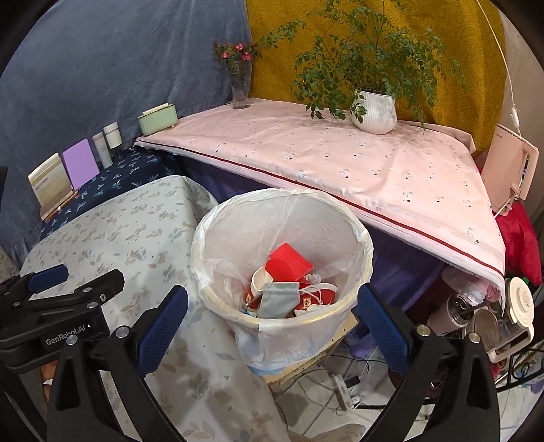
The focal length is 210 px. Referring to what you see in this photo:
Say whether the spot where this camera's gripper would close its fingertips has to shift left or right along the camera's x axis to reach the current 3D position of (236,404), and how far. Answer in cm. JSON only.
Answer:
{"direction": "left", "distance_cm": 3.6}

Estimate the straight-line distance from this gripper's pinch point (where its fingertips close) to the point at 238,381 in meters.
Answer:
0.122

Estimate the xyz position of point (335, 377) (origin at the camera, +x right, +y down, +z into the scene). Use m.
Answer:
(0.249, 0.602, 0.669)

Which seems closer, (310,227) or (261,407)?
(261,407)

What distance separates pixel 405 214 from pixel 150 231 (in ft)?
1.405

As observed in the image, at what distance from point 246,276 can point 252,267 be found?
27 millimetres

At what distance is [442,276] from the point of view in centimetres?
36.8

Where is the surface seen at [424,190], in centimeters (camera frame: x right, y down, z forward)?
(28.4, -7.1, 31.9)

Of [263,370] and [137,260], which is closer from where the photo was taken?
[263,370]

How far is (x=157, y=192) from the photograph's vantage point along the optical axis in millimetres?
445

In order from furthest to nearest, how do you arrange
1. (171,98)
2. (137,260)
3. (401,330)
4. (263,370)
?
(171,98) > (137,260) > (263,370) > (401,330)

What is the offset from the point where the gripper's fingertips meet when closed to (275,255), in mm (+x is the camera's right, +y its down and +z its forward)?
(3, 17, 291)

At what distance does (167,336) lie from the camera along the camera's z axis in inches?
3.10

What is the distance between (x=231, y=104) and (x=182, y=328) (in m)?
1.291

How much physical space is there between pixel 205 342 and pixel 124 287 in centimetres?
16.1

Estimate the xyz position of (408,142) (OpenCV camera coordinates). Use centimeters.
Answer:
(42.2, -26.8, 51.9)

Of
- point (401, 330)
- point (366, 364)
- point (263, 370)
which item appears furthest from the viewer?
point (366, 364)

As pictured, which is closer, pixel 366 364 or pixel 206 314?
pixel 206 314

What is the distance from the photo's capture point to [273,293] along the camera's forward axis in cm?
35.6

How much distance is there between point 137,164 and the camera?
2.398 ft

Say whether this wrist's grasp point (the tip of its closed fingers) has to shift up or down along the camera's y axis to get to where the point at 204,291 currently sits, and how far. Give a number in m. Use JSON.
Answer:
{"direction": "down", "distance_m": 0.035}

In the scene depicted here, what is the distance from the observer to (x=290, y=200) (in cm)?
37.5

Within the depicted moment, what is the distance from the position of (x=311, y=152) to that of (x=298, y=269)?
0.867ft

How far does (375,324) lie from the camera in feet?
0.269

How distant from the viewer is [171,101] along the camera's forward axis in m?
0.904

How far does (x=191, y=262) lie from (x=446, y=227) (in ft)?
1.218

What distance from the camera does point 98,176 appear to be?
72.2cm
